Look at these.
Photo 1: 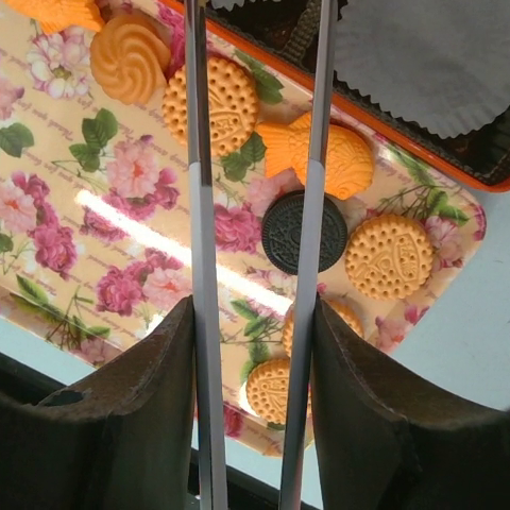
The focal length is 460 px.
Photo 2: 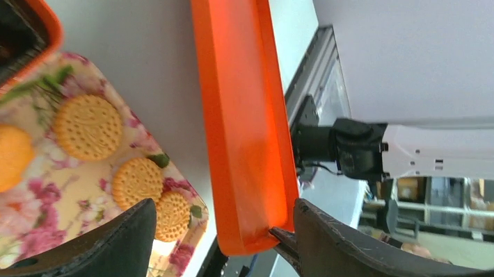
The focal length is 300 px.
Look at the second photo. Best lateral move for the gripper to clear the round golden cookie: right.
